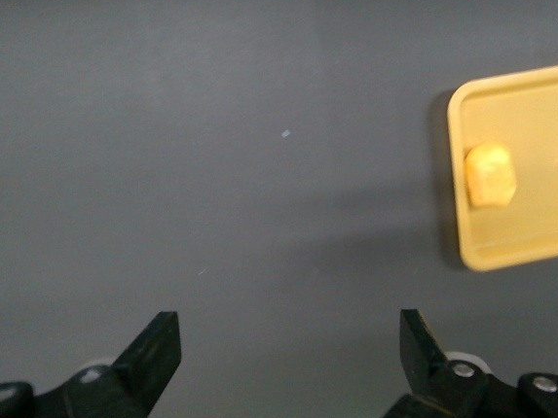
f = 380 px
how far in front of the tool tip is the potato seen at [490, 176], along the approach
About 323 millimeters along the axis.
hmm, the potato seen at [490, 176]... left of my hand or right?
My answer: right.
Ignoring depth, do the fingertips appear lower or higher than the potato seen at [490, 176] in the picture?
In the picture, the fingertips appear lower than the potato seen at [490, 176].
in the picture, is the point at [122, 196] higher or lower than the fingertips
In the picture, the point at [122, 196] appears higher than the fingertips.
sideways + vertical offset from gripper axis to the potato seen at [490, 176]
It's 234 millimeters right and 55 millimeters up in the gripper's frame.
